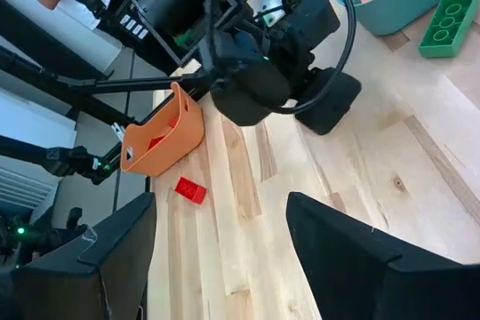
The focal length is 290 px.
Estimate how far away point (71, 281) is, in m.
0.047
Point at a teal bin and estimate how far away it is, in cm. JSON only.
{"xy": [385, 16], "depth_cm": 34.7}
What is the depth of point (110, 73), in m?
4.791
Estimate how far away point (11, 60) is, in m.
0.555
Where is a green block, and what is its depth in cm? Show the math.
Pixel: (446, 32)
Edges: (432, 19), (465, 35)
Size in pixels = √((465 - 432)² + (35 - 19)²) = 37 px
Real size ≈ 3.8 cm
Distance = focal length × real size / size in pixels = 290 × 3.8 / 37 = 29.8 cm
